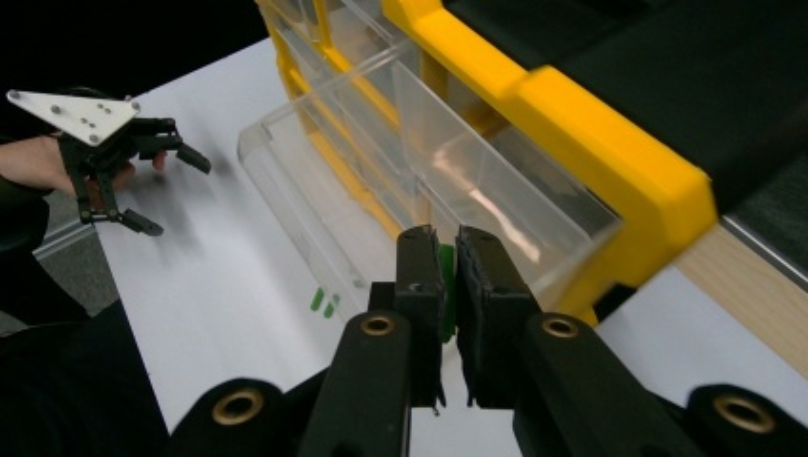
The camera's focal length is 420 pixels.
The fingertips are 31cm off the table.
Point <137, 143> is 9cm above the table.
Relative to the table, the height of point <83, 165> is 11cm.
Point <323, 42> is 22cm above the table.
